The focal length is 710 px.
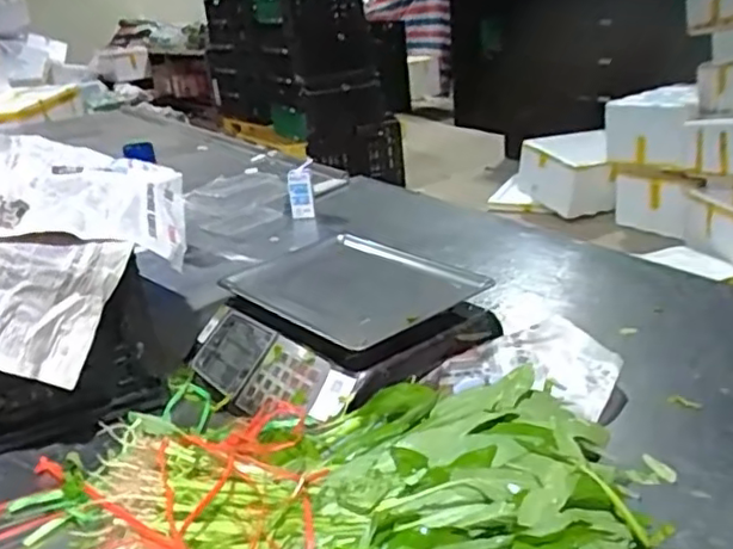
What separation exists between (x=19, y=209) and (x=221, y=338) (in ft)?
1.026

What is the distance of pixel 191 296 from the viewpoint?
130.4 cm

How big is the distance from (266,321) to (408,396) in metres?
0.267

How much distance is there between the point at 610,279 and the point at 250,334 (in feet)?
2.183

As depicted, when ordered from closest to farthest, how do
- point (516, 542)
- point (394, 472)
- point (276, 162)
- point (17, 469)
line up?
point (516, 542), point (394, 472), point (17, 469), point (276, 162)

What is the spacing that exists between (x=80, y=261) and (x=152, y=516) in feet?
1.211

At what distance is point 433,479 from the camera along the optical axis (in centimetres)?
63.4

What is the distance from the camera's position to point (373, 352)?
2.685ft

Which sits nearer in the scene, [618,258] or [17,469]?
[17,469]

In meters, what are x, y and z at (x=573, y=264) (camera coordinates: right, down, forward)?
(0.389, -0.019, 1.330)

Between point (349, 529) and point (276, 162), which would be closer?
point (349, 529)

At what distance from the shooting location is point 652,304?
3.680 ft

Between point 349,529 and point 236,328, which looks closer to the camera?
point 349,529

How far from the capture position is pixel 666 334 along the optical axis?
101.7 centimetres

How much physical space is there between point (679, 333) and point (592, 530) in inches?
19.77

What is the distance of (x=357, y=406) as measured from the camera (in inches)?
31.24

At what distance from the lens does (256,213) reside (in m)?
1.759

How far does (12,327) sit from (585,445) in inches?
25.36

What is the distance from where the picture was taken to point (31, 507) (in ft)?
2.547

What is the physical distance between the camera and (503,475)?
0.641m

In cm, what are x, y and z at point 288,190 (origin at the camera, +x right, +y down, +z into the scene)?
(-19.2, -20.6, 173.6)

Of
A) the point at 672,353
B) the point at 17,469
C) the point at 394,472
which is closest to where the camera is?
the point at 394,472

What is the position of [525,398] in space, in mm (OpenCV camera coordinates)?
(171, 133, 762)
